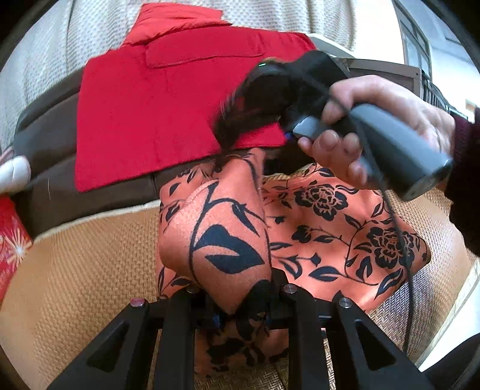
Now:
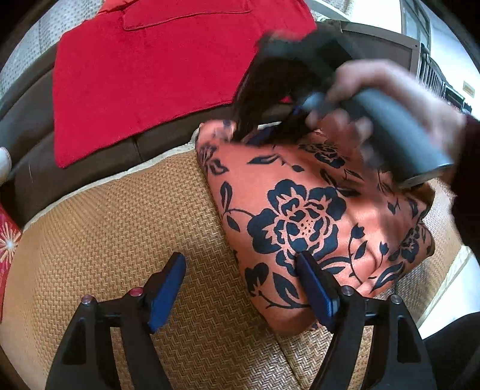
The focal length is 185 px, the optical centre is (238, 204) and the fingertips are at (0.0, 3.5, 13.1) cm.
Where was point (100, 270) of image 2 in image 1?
[111, 293]
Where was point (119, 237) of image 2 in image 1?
[132, 266]
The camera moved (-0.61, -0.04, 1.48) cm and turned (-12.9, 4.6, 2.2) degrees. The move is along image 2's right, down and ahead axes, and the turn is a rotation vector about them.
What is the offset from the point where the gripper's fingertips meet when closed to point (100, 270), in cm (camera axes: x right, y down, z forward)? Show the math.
Match in image 1: (111, 293)
Lens distortion: too large to triangulate
Estimated depth: about 17.3 cm
Right of the camera: about -17.3 cm
Down from the camera: about 8.3 cm
Offset = (right, down, depth) - fingertips = (-17.3, 8.3, 17.3) - (0.0, 3.5, 13.1) = (-17.3, 4.8, 4.2) cm
Between the fingers? no
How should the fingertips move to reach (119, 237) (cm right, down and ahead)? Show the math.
Match in image 1: (132, 266)
Lens distortion: too large to triangulate
Estimated depth: about 21.0 cm
Right of the camera: about -16.2 cm
Down from the camera: about 4.5 cm
Offset = (right, down, depth) - fingertips = (-16.2, 4.5, 21.0) - (0.0, 3.5, 13.1) = (-16.2, 1.0, 7.9) cm
Between the fingers? no
